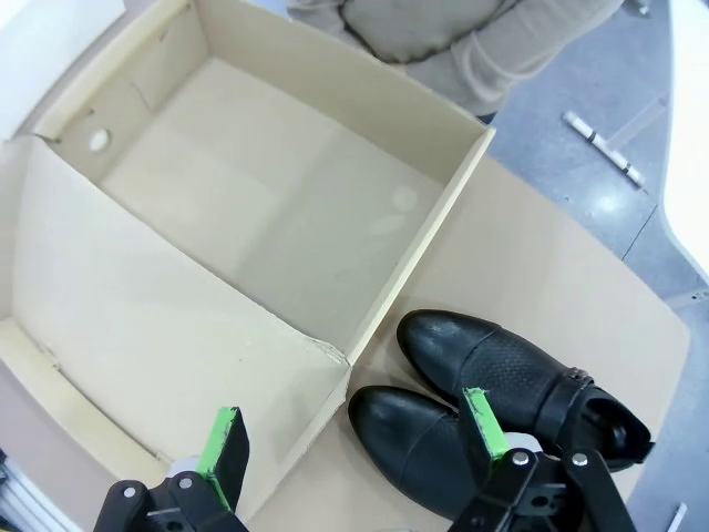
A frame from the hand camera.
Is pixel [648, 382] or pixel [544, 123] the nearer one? pixel [648, 382]
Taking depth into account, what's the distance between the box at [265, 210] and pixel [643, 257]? 166 cm
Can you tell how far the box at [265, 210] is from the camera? 39 cm
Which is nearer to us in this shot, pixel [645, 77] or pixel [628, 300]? pixel [628, 300]
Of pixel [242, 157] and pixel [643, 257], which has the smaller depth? pixel [242, 157]
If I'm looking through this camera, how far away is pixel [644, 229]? 144 cm
